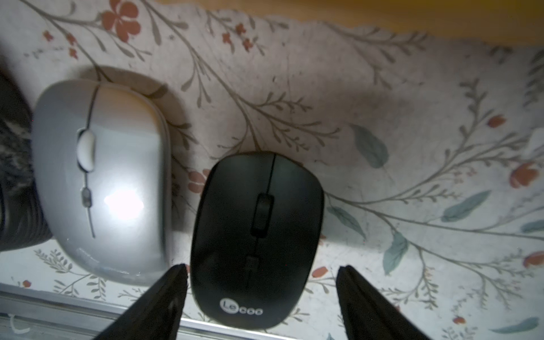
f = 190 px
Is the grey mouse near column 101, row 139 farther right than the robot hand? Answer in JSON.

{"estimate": false}

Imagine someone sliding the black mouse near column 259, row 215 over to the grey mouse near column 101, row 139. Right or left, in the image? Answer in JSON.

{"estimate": "left"}

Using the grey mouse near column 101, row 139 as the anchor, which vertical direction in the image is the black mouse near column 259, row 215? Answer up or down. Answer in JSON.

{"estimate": "down"}

